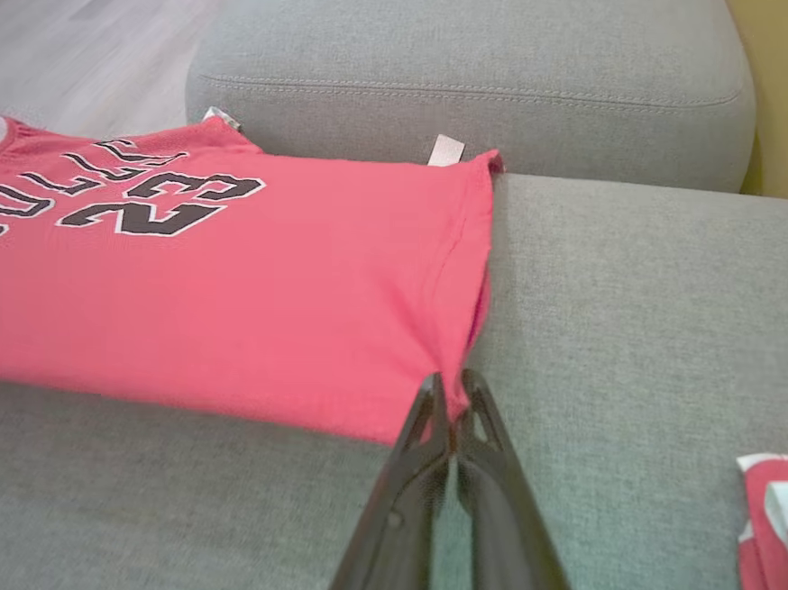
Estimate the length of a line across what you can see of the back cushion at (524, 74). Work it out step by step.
True span ≈ 51.1 cm
Edges: (200, 46), (755, 94)
Span in the image = √((755 - 200)² + (94 - 46)²) = 557 px
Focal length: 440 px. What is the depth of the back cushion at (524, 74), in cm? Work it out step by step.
Distance = focal length · true span / span in the image = 440 · 51.1 / 557 = 40.4 cm
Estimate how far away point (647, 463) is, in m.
0.159
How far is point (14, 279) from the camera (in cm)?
18.7
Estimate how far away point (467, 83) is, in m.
0.369
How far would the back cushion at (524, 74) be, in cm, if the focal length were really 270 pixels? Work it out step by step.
Distance = focal length · true span / span in the image = 270 · 51.1 / 557 = 24.8 cm
